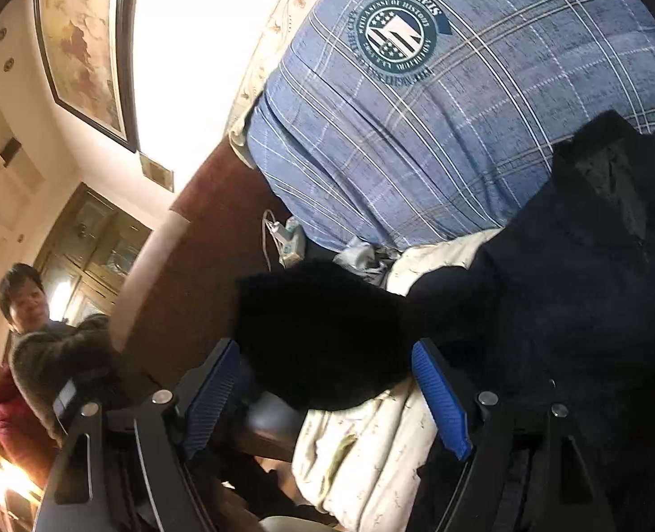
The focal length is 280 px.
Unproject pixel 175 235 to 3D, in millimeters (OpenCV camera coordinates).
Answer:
(-447, -91, 720)

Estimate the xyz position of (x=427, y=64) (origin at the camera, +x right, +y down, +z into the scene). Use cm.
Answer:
(13.4, -27.1, 27.9)

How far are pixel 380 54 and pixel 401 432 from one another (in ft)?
1.748

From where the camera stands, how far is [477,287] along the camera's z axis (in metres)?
0.316

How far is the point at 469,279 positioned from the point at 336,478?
36.9 cm

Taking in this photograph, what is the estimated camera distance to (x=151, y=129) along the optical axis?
1122 millimetres

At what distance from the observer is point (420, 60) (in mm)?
281

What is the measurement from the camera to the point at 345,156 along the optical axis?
0.482 meters

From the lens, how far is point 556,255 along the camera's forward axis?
23.7 cm

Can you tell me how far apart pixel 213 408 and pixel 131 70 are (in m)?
1.396

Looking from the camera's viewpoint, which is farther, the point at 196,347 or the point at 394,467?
the point at 196,347

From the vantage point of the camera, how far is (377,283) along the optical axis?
56.8cm

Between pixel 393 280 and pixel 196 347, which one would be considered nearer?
pixel 393 280

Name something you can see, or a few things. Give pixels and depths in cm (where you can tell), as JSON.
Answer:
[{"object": "dark navy jacket", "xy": [574, 296]}, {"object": "cream floral sheet", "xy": [364, 449], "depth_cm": 34.0}, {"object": "round emblem", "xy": [396, 38], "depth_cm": 27.7}, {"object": "lifted sleeve", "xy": [323, 332]}, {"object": "white charger", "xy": [290, 239], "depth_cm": 74.4}]

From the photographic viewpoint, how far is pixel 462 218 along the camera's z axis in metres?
0.413

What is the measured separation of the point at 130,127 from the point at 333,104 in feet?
4.608

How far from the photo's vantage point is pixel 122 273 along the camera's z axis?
2.134 meters

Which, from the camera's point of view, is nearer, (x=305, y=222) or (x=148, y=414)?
(x=148, y=414)
